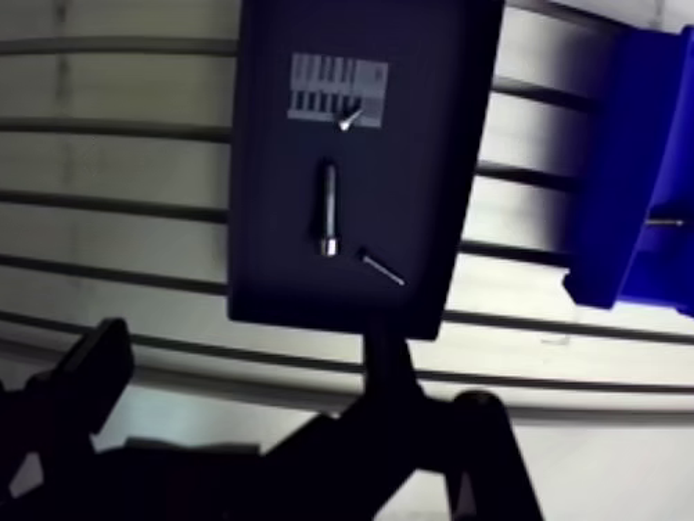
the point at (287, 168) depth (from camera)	29 centimetres
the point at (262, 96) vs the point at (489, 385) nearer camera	the point at (262, 96)
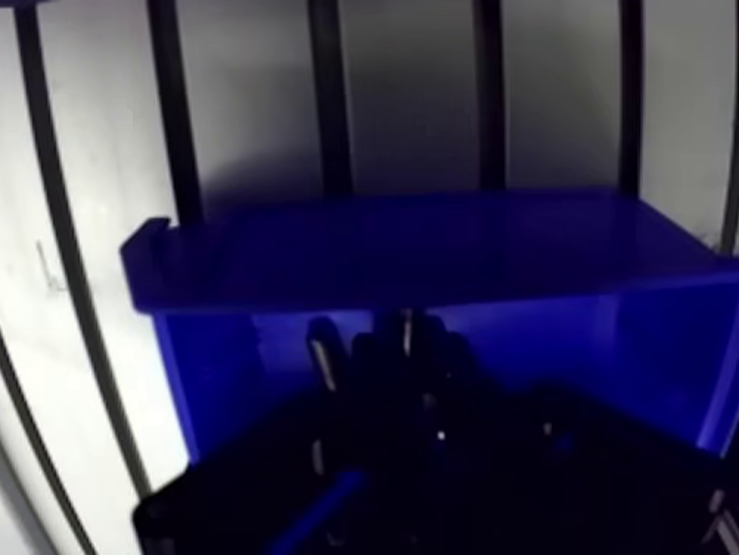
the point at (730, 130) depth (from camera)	17 centimetres
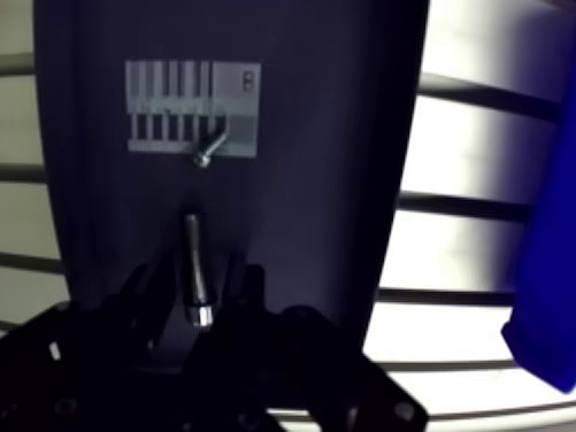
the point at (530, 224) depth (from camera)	19 centimetres
